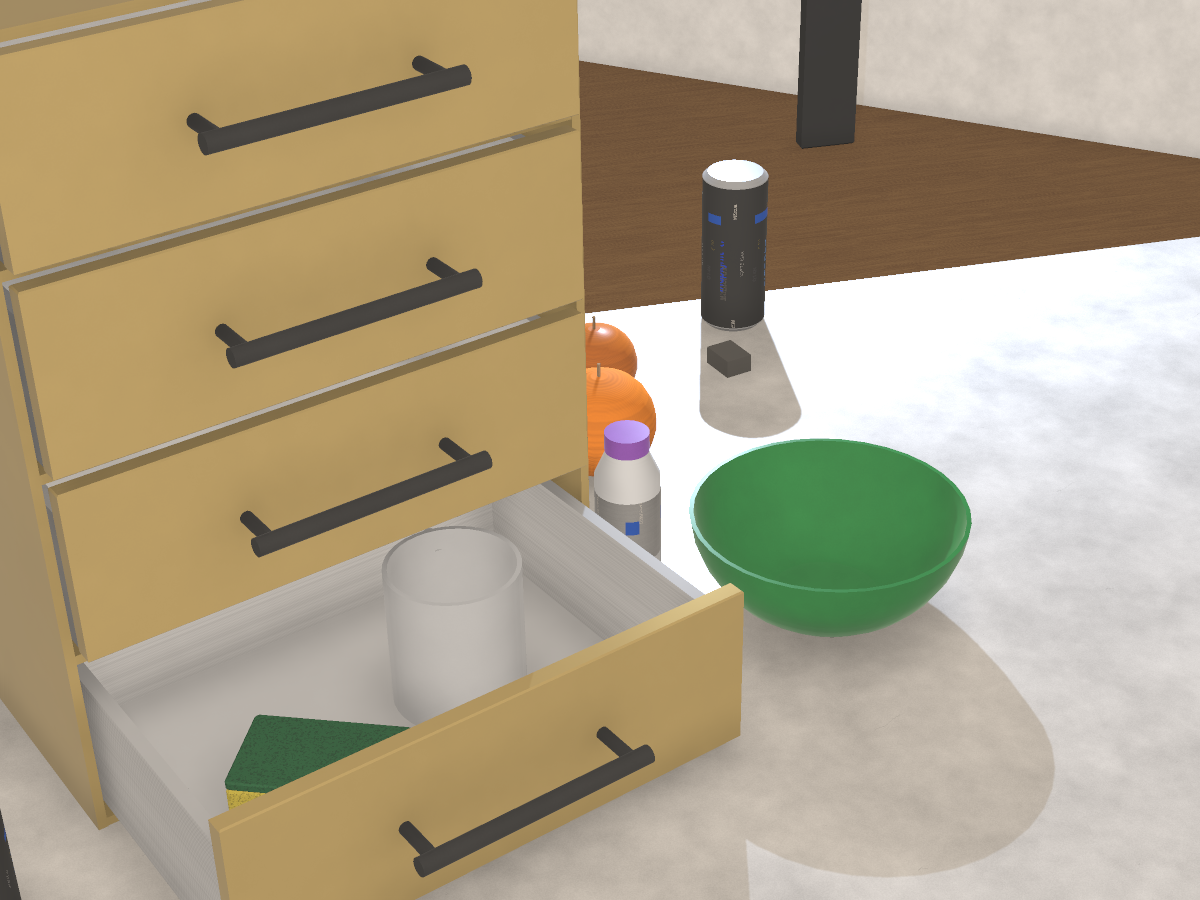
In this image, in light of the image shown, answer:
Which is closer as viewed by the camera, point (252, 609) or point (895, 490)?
point (252, 609)

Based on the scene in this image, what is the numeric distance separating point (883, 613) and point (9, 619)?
20.53 inches

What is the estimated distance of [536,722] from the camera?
3.452 feet

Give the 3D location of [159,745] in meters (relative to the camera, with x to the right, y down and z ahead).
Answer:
(-0.263, 0.176, 1.166)

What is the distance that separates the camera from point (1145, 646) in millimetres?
1247

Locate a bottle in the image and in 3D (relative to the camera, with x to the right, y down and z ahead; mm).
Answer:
[630, 485], at (20, 23, 1278)

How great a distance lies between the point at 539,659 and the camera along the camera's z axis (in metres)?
1.231

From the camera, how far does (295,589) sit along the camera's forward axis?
4.079 ft

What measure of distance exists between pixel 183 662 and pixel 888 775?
0.437 meters

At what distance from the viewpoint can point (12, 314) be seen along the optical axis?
95.9 centimetres

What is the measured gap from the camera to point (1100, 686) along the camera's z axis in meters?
1.213

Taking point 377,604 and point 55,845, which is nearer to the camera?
point 55,845

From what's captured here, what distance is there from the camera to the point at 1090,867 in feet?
3.534

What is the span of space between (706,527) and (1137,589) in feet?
0.952

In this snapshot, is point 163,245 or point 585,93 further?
point 585,93

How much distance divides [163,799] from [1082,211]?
3.006 m

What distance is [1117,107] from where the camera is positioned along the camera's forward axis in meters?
3.958

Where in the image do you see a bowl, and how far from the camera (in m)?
[829,533], 1.339 m

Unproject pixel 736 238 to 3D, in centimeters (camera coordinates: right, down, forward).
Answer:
(11.0, -17.0, 157.3)
